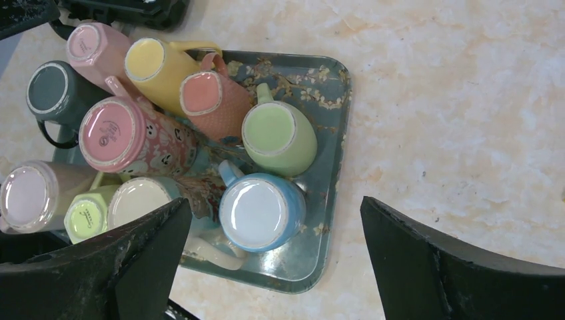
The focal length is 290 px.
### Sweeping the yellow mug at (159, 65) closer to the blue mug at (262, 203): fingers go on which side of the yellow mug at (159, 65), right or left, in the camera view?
left

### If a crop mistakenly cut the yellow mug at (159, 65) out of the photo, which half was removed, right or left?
left

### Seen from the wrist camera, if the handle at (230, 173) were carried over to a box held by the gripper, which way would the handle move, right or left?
right

